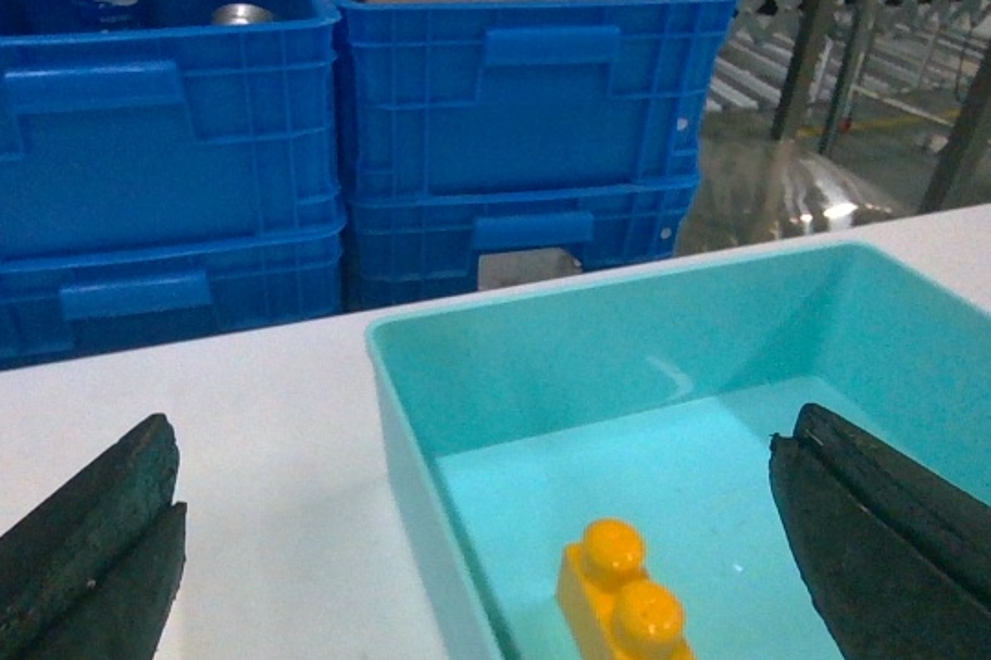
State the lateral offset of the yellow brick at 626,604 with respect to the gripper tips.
right by 7.0 cm

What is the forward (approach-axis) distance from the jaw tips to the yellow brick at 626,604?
10.1 cm

